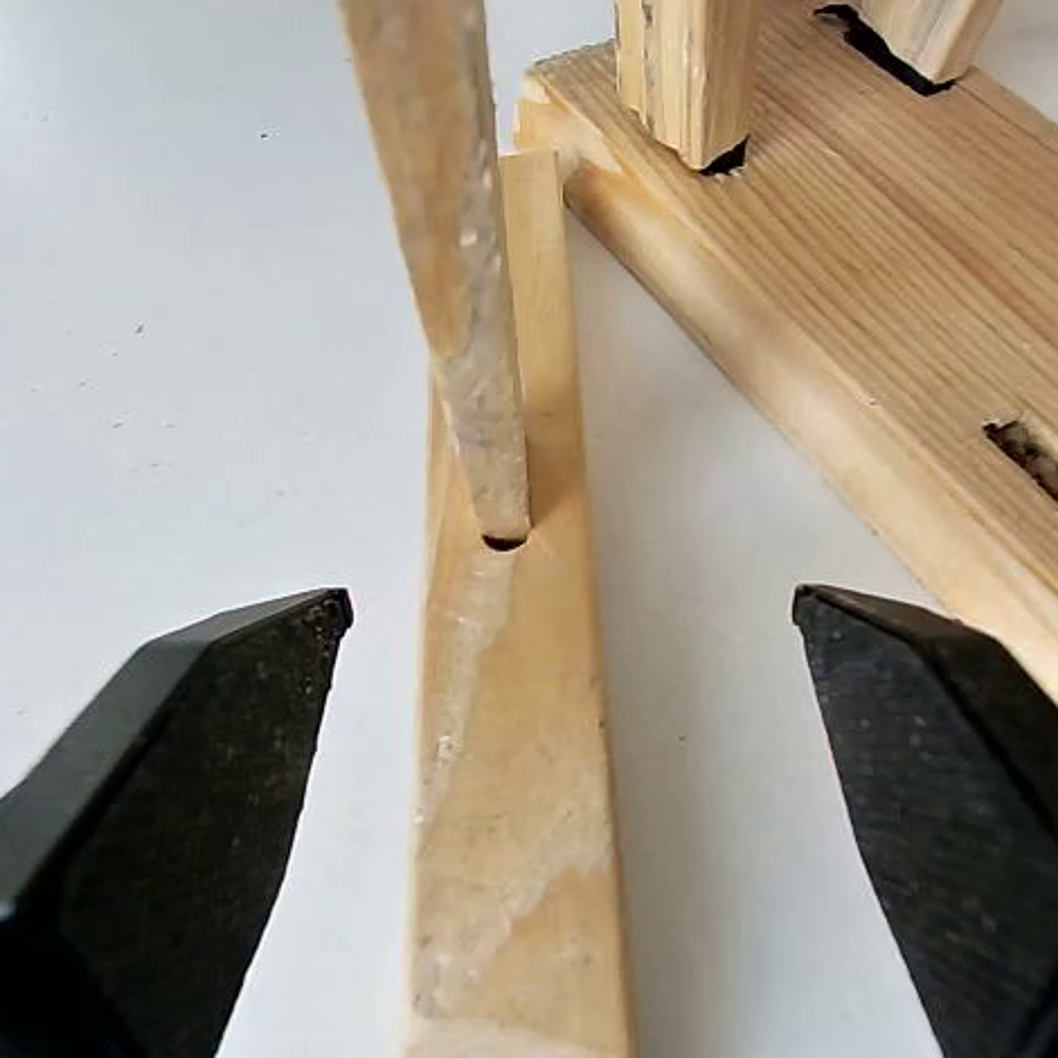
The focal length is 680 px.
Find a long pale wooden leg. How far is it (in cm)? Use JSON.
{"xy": [683, 28], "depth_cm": 15.4}
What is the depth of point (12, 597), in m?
0.151
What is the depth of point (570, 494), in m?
0.142
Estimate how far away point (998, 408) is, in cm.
15.4
